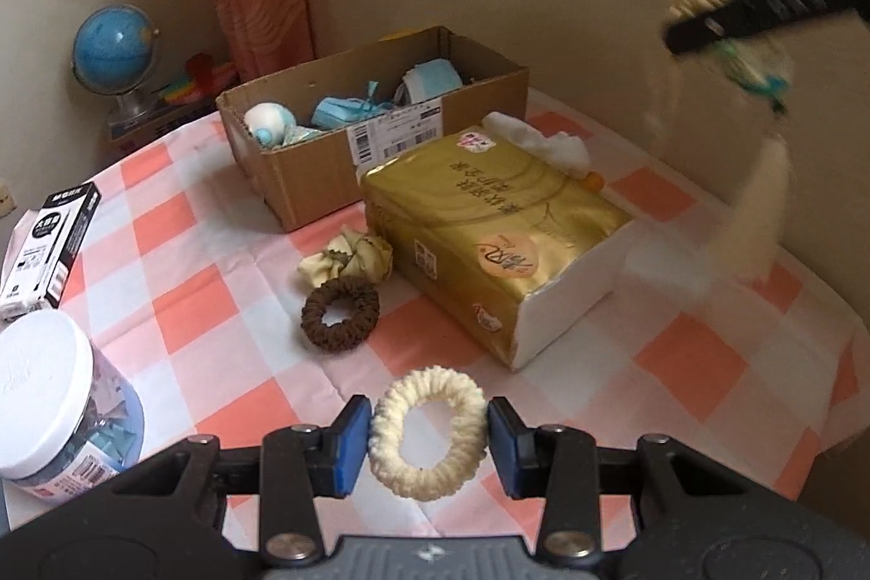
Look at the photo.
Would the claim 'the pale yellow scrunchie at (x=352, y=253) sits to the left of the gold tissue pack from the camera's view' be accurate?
Yes.
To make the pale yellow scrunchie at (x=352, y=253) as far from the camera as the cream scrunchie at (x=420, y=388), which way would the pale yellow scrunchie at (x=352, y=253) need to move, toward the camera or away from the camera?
Toward the camera.
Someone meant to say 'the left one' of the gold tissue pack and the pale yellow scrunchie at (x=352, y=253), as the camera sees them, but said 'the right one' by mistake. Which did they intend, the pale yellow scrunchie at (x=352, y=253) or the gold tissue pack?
The pale yellow scrunchie.
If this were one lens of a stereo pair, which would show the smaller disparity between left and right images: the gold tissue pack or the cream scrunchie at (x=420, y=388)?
The gold tissue pack.
